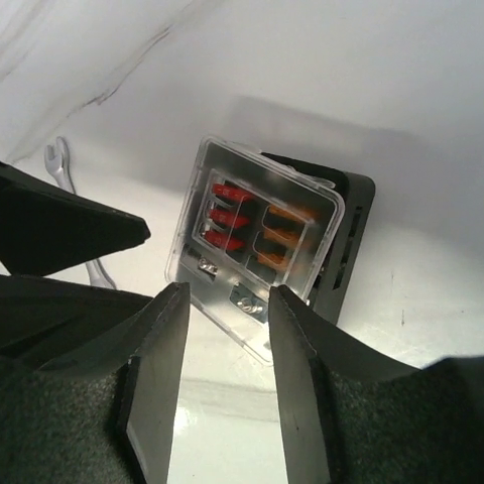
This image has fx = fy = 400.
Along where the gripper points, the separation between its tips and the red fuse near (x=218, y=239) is 5.0 centimeters.
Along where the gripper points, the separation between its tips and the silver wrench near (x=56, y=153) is 21.6 centimeters.
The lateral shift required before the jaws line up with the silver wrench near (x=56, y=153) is 16.0 centimeters to the left.
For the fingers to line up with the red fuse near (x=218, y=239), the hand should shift 0.3 centimeters to the left.
